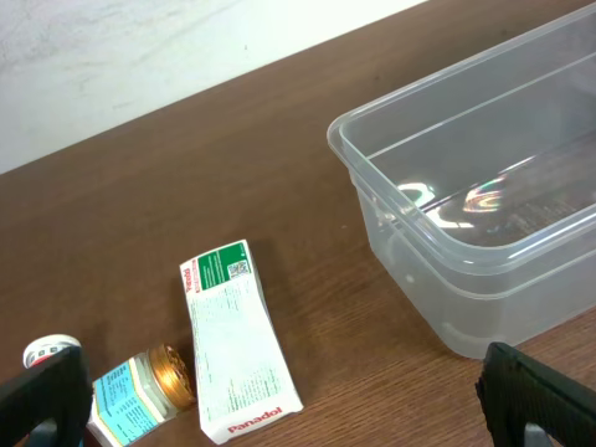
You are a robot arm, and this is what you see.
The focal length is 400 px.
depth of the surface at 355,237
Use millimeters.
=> 300 mm
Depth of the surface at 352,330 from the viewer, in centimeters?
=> 24.6 cm
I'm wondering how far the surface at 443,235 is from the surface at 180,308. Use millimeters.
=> 201 mm
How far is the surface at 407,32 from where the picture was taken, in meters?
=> 0.538 m
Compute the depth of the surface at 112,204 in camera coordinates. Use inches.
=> 16.4 in
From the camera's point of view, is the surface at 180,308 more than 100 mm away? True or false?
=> true
